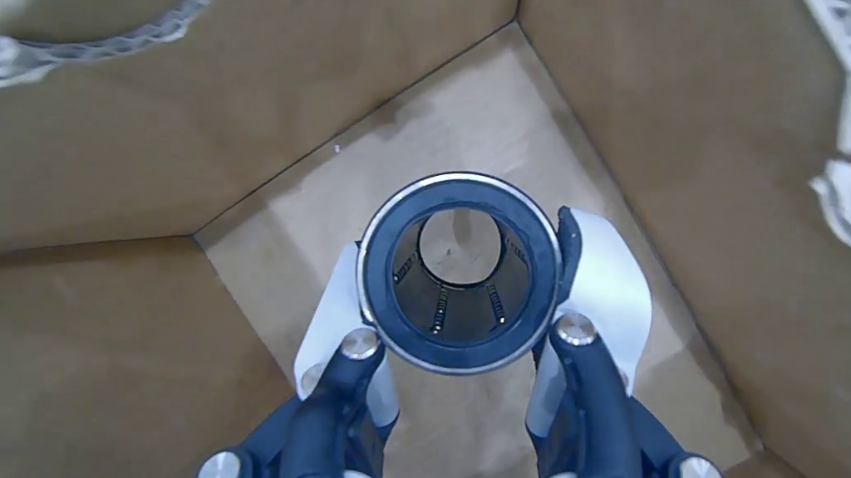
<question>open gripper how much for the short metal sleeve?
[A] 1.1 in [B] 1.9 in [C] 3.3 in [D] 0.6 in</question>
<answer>[B]</answer>
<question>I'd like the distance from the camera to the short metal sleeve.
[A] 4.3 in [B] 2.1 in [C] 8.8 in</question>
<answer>[A]</answer>
